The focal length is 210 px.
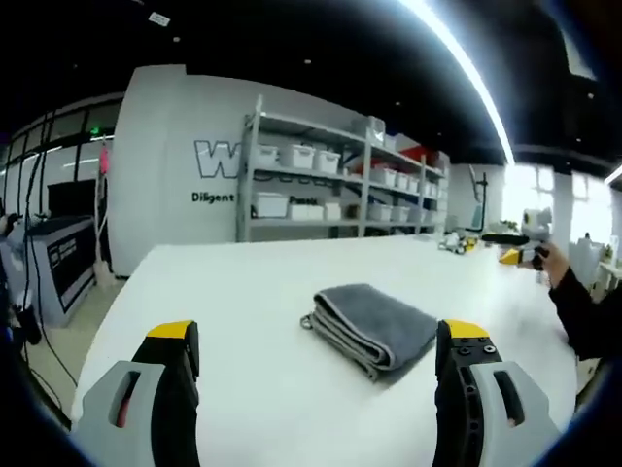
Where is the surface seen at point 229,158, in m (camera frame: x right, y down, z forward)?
(-1.044, -0.927, 2.276)

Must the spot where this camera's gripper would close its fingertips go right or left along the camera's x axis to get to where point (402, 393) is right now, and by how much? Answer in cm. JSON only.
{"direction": "right", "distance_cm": 11.8}

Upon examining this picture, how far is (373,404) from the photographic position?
178 millimetres

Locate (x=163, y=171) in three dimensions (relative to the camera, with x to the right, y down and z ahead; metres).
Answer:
(-1.771, -0.723, 1.867)

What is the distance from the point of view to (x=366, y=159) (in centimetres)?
253.7

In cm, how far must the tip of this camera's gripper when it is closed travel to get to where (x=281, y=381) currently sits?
17.1

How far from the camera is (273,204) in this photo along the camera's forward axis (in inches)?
91.20

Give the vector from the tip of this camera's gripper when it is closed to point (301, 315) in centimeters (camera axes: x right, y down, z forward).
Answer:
(-2.3, 11.3, 26.2)

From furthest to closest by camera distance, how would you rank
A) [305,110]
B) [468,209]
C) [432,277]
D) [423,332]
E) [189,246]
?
[468,209], [305,110], [189,246], [432,277], [423,332]

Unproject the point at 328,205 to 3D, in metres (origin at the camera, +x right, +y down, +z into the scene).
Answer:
(0.193, -0.366, 2.730)

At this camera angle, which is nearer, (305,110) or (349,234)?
(305,110)

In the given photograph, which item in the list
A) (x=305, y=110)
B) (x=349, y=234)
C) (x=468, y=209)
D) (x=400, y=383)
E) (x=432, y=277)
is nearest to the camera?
(x=400, y=383)

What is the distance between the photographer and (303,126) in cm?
216.7

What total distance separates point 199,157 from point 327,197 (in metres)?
1.893

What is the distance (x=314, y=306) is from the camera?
0.426 m

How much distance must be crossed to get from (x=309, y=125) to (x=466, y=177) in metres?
4.892

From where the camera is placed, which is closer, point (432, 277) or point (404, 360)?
point (404, 360)

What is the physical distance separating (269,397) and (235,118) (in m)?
2.794

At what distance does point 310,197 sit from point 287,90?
5.523 feet

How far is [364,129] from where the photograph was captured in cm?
268.1

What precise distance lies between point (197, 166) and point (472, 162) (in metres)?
6.487

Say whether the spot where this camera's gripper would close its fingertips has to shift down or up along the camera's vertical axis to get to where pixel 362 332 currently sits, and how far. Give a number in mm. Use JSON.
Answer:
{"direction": "down", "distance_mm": 92}

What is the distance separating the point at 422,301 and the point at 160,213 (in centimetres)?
259.2

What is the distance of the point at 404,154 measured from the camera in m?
3.961

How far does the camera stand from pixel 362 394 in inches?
7.71

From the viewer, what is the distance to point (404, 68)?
198.6 centimetres

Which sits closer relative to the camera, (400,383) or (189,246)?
(400,383)
